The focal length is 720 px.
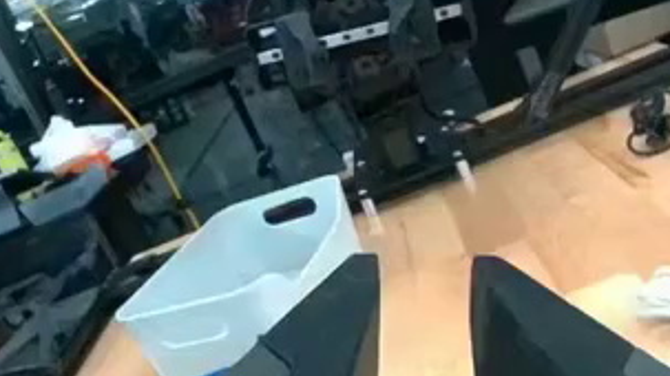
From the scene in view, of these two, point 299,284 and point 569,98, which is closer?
point 299,284

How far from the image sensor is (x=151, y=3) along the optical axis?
11.296 feet

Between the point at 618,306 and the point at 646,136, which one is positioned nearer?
the point at 618,306

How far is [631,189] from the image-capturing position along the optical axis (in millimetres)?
583

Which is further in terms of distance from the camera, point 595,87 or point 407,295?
point 595,87

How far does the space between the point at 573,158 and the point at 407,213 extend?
0.573 ft

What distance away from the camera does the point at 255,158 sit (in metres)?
3.598

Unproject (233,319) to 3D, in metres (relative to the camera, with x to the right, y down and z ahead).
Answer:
(-0.073, 0.095, 0.527)

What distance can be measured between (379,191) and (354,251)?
0.452 ft

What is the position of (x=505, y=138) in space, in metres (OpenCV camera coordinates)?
(0.186, -0.055, 0.773)

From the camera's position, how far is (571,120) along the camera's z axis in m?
0.768

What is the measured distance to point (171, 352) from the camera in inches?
21.55

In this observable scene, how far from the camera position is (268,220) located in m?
0.699

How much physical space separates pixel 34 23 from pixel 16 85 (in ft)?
1.071

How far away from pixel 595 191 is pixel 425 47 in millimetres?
192

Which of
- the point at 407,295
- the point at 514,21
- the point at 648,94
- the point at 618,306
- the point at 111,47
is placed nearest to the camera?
the point at 618,306

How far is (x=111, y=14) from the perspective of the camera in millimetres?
3435

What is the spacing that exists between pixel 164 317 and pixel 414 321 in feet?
0.602

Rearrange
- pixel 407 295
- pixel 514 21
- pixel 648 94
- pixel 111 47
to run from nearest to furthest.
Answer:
pixel 407 295 → pixel 648 94 → pixel 514 21 → pixel 111 47

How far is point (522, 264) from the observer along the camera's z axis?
0.546 metres

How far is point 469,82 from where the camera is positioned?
118.2 centimetres

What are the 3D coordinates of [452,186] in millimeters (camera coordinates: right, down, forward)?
(125, -2, 758)

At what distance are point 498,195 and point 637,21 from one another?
22.34 inches
